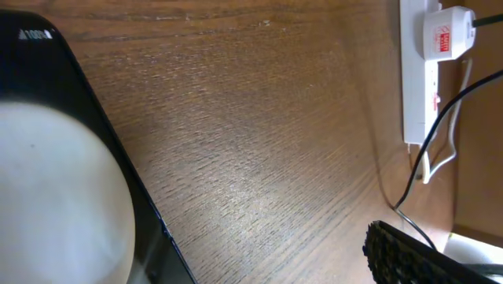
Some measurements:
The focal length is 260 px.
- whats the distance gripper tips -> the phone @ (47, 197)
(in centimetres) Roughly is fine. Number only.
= 7
